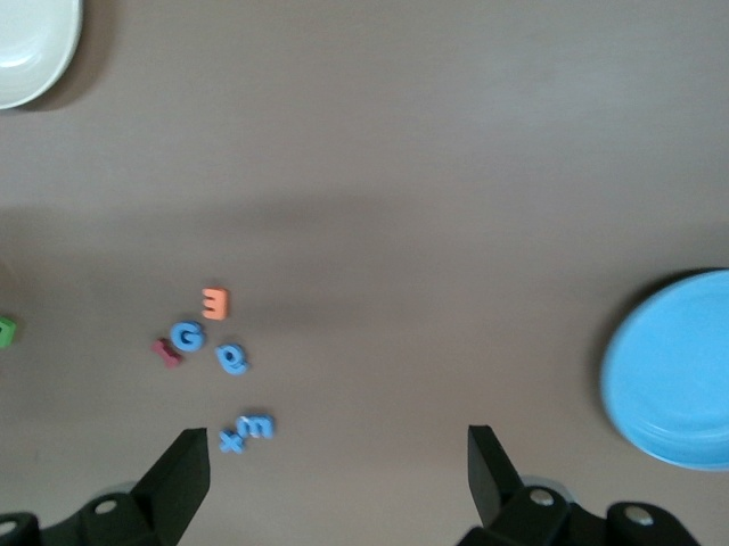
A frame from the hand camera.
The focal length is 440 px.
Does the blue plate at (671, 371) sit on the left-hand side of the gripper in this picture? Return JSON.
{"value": false}
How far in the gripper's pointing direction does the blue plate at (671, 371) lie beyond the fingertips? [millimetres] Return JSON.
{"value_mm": 244}
